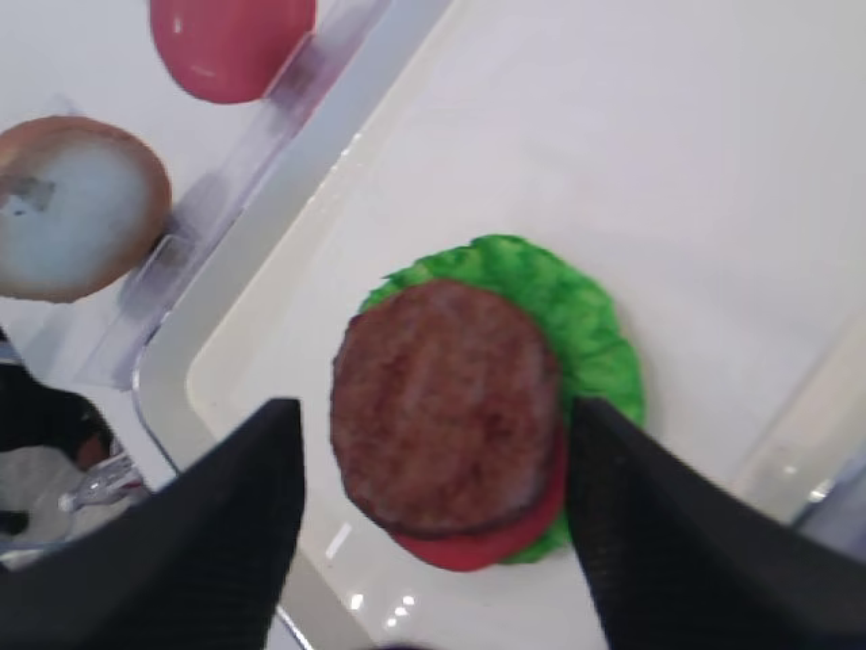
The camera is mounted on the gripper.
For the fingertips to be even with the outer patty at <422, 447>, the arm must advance 0.092 m.
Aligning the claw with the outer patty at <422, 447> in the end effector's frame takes 0.004 m left and 0.064 m down.
